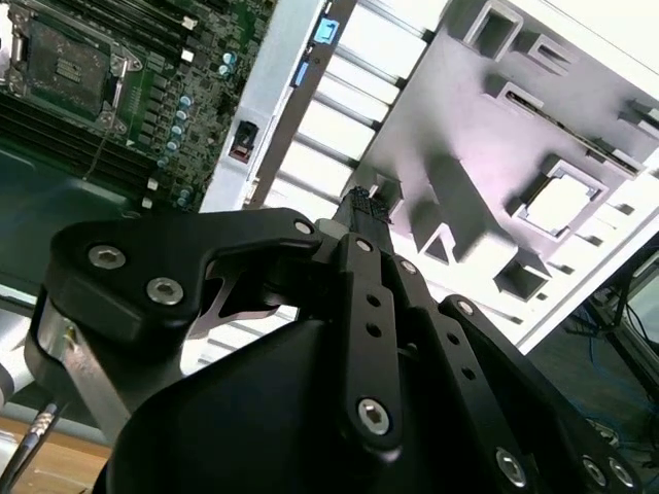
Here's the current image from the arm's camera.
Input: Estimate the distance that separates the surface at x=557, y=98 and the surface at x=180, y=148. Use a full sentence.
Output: The distance from the surface at x=557, y=98 to the surface at x=180, y=148 is 31.5 cm.
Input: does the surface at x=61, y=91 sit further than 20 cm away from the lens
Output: Yes.
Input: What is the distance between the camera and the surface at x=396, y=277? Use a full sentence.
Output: The camera sees the surface at x=396, y=277 at a depth of 11.9 cm.
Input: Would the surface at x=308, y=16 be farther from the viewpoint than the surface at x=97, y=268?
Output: Yes.
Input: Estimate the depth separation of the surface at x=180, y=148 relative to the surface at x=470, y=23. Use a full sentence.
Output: The offset in depth of the surface at x=180, y=148 relative to the surface at x=470, y=23 is 7.3 cm.
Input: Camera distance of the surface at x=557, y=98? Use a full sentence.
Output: The estimated depth of the surface at x=557, y=98 from the camera is 32.8 cm.
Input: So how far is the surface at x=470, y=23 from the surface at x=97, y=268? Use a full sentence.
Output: Measured in 3D, the distance from the surface at x=470, y=23 to the surface at x=97, y=268 is 29.1 cm.
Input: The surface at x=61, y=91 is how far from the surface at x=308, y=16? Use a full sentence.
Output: Between the surface at x=308, y=16 and the surface at x=61, y=91, the distance is 26.4 cm.
